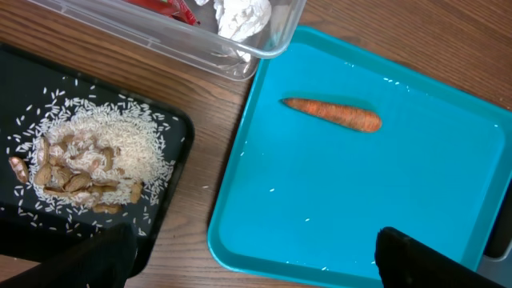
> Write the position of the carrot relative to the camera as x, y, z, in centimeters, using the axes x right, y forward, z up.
(12.4, 30.9, 3.0)
